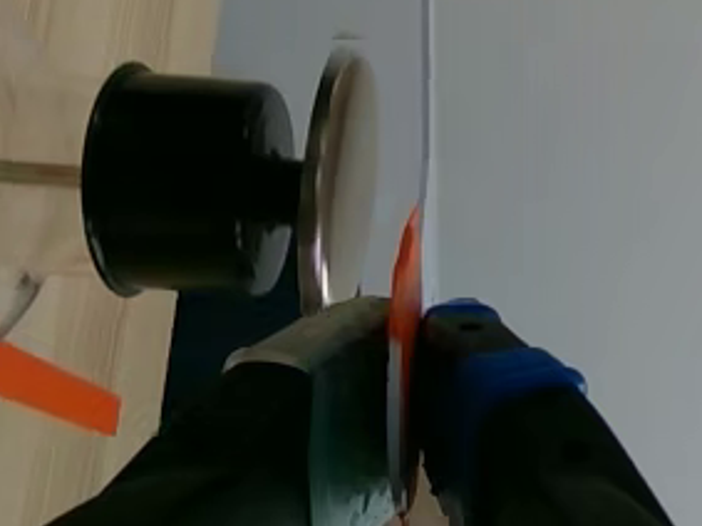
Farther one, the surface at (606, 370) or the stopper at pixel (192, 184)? Looks like the surface at (606, 370).
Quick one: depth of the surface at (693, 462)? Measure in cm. Around 111.0 centimetres.
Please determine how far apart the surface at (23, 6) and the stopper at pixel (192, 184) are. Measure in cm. They're about 25.7 centimetres apart.
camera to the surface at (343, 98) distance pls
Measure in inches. Approximately 6.4 inches.
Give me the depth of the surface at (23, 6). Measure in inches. 15.0 inches from the camera.
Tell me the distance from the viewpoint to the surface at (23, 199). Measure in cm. The surface at (23, 199) sits about 17.3 centimetres away.
